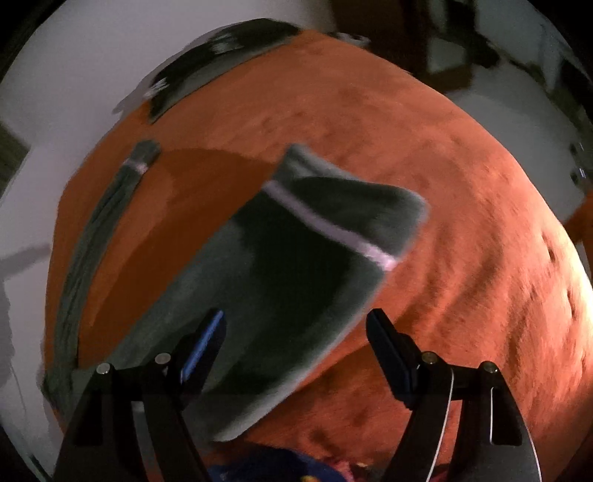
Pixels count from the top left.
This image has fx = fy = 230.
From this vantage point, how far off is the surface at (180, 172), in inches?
14.8
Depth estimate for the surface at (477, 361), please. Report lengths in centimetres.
15.2
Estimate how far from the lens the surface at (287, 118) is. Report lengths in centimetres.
33.3
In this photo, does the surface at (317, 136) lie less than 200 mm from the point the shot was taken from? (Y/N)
N.
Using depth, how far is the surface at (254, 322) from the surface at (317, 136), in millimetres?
259
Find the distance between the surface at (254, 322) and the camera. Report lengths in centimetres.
21.8
